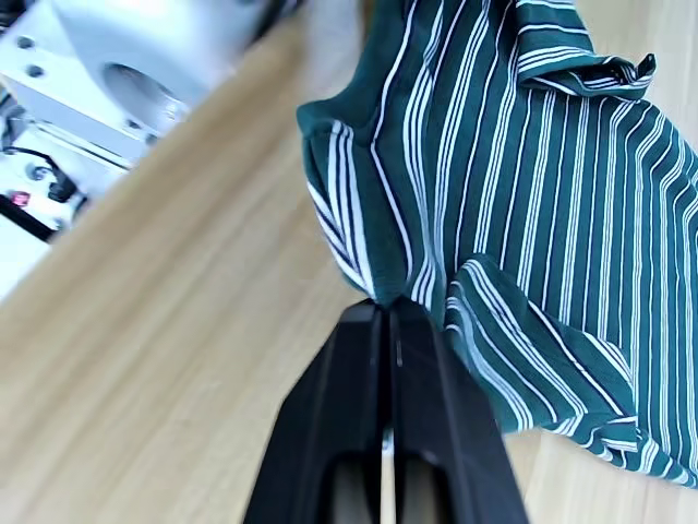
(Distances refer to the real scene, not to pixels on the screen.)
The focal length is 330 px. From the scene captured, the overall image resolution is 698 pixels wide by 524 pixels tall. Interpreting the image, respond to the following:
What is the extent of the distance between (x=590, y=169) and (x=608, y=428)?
0.181 meters

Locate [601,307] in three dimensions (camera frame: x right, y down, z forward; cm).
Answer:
(16.9, 1.8, 22.8)

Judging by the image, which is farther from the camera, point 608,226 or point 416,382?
point 608,226

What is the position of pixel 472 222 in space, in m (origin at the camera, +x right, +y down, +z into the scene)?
(0.068, -0.034, 0.193)

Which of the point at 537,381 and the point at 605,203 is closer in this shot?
the point at 537,381

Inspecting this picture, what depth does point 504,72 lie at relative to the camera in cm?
23.0

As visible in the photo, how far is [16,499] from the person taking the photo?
0.101m

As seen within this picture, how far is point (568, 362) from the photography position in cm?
18.7

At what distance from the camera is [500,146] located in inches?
8.50

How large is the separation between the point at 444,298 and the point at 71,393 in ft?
0.508

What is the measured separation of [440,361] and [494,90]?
0.228 metres

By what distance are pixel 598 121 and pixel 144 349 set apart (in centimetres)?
32.7

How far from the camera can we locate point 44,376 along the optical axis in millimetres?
111

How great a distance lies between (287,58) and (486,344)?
0.183 meters

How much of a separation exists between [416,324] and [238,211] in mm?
108

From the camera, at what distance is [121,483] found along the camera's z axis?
114 mm

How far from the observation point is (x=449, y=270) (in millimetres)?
178

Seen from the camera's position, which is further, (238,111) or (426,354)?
(238,111)

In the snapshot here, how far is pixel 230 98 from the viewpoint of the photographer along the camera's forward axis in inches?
6.22

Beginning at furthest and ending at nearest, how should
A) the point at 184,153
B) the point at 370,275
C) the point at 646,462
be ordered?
1. the point at 646,462
2. the point at 184,153
3. the point at 370,275

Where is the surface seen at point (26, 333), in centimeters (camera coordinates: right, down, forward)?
(-11.1, 1.8, 11.1)

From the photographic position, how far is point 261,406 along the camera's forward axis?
0.451 feet

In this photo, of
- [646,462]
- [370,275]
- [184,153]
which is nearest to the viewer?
[370,275]
